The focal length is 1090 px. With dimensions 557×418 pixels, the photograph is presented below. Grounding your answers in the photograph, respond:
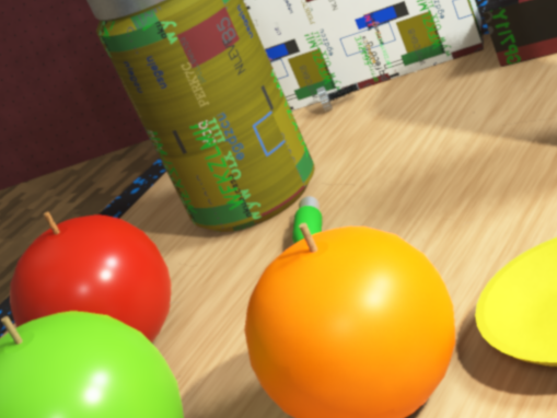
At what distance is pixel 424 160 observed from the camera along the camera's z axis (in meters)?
0.536

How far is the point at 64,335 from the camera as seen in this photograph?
0.362 metres

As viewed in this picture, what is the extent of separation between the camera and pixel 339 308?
1.110 feet

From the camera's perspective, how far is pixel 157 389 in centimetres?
36.4

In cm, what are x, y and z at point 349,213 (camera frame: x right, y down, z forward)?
(3.4, 0.2, 51.8)

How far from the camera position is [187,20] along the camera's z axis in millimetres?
496

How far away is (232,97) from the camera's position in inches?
20.27

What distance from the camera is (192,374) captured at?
1.475 ft

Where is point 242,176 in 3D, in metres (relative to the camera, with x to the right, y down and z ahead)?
(-0.018, -0.016, 0.529)

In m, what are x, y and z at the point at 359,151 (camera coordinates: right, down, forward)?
(0.042, -0.030, 0.574)

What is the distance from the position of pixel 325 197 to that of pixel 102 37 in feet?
0.438

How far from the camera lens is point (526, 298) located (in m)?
0.394

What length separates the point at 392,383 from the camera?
341 mm
